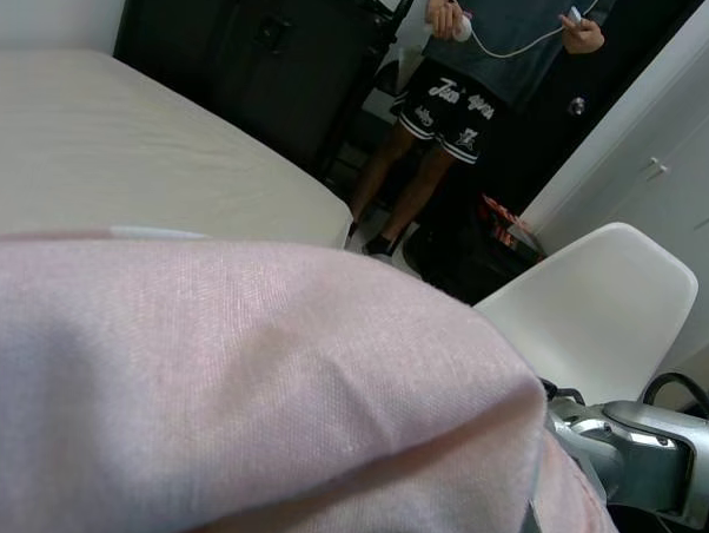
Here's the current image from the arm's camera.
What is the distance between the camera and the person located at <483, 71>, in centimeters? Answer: 137.7 centimeters
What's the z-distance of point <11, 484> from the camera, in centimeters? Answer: 7.7 centimeters
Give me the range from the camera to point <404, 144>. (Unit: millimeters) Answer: 1552 millimeters
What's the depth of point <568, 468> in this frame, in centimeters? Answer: 13.0 centimeters
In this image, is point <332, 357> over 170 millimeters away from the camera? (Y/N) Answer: N
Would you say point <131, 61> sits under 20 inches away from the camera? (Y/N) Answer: N
